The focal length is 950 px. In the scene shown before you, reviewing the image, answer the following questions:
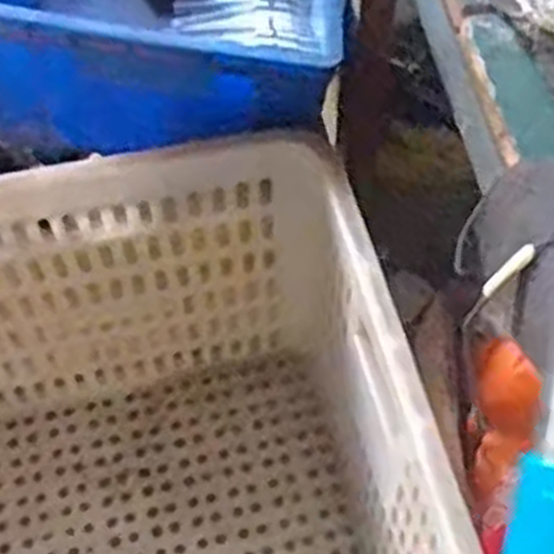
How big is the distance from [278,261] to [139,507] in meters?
0.30

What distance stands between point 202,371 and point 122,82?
391mm

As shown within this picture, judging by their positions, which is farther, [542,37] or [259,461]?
[259,461]

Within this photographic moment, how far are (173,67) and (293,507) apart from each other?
0.47 m

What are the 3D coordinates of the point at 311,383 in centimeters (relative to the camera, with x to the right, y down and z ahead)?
(4.0, 12.3, 108.9)

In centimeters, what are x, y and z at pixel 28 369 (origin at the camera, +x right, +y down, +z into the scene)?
(-26.4, 10.1, 102.6)

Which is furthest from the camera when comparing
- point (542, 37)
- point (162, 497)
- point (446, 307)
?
point (162, 497)

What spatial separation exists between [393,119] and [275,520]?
42.9 cm

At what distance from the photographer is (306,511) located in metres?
1.00

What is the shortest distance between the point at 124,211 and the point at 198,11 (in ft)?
0.91

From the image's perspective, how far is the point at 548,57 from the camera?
509 mm

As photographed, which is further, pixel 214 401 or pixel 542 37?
pixel 214 401

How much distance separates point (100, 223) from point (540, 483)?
2.042 feet

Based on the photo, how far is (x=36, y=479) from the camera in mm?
1031

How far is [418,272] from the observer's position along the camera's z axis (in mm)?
1081

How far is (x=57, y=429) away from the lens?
1.07m

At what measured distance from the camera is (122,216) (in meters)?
0.85

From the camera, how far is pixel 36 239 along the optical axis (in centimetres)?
85.3

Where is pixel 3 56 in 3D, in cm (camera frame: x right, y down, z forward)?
(-21.7, -17.3, 80.6)

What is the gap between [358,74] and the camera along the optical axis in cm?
92.0

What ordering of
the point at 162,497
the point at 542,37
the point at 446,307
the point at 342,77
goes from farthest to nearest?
the point at 162,497, the point at 342,77, the point at 446,307, the point at 542,37

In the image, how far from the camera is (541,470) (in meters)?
0.29

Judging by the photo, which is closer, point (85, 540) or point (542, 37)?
point (542, 37)
